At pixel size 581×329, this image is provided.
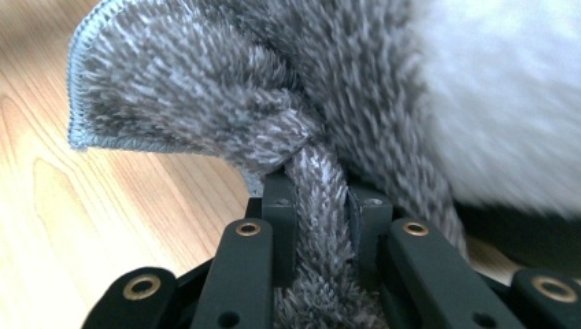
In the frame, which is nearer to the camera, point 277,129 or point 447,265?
point 447,265

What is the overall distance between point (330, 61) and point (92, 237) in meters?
0.146

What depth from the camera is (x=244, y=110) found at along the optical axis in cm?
8.9

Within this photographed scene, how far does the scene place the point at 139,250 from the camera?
5.72 inches

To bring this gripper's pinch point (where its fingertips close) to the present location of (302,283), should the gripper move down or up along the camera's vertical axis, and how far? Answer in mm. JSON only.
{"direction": "down", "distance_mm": 26}

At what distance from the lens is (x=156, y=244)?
0.145 meters

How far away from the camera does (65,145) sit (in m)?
0.172

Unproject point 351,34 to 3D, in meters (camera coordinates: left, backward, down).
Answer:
(-0.016, -0.078, -0.034)

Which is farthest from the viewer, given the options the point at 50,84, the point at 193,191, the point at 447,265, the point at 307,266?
the point at 50,84

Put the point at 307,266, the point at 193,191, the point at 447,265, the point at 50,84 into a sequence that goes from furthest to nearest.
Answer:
the point at 50,84, the point at 193,191, the point at 307,266, the point at 447,265

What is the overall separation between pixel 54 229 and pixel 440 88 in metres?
0.187

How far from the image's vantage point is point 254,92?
90mm

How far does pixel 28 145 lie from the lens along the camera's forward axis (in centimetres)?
17.5

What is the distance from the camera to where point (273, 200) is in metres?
0.079

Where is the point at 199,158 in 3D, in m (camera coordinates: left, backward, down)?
(0.049, -0.160, -0.003)

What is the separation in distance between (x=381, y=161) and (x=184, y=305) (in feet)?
0.203

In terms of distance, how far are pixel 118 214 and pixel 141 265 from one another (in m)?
0.030

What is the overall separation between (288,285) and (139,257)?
0.098 m

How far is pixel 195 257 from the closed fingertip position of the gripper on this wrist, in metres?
0.072

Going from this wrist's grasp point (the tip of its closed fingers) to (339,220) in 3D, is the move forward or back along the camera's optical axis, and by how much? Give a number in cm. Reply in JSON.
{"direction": "back", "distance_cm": 2.8}

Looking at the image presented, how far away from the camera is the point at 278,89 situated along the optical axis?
0.093m

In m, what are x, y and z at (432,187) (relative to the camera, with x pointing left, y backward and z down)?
(-0.041, -0.086, 0.007)

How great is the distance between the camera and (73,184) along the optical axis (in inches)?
6.40

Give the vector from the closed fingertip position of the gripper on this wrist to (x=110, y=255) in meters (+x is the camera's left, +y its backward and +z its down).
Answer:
(0.097, -0.033, 0.039)

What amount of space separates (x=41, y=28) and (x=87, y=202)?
14.7cm

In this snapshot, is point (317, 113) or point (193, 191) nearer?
point (317, 113)

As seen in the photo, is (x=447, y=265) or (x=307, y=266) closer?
(x=447, y=265)
